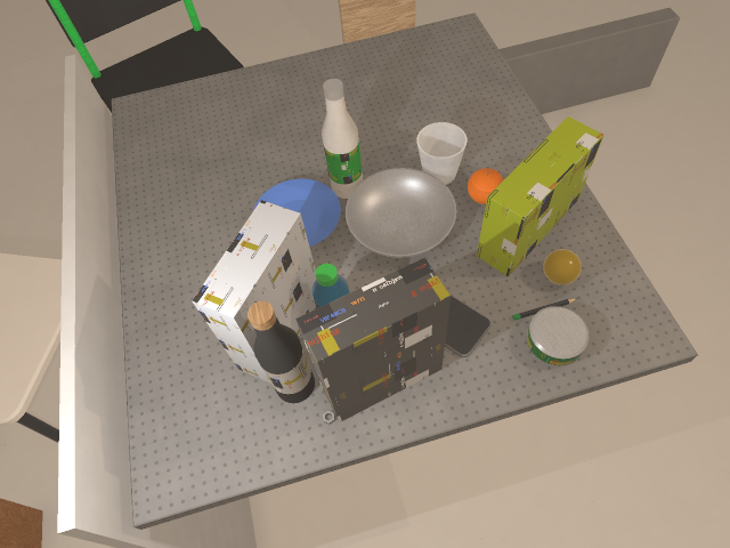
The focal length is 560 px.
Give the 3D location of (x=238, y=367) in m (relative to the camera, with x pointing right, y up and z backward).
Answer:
(-0.191, -0.141, -0.849)

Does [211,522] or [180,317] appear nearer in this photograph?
[180,317]

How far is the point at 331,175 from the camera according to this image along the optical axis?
0.986 meters

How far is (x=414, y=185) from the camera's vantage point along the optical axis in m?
1.000

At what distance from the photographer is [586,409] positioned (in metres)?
1.644

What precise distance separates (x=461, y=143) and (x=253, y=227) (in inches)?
17.40

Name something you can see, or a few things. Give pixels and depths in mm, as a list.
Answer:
- cup (441, 145): 1025 mm
- can (557, 336): 817 mm
- ball (562, 266): 858 mm
- bowl (400, 212): 994 mm

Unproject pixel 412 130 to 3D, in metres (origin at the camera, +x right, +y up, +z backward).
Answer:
(0.093, 0.282, -1.103)

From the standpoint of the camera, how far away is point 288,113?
1.153 m

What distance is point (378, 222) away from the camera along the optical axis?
3.236 feet

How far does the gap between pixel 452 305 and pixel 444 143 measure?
0.317 m

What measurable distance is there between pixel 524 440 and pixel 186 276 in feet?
3.637

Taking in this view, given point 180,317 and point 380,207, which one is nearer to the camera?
point 180,317

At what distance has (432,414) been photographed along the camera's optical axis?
804 millimetres

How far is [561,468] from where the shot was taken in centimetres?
156.3

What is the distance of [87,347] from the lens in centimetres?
81.5

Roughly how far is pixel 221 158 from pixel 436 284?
0.622 metres
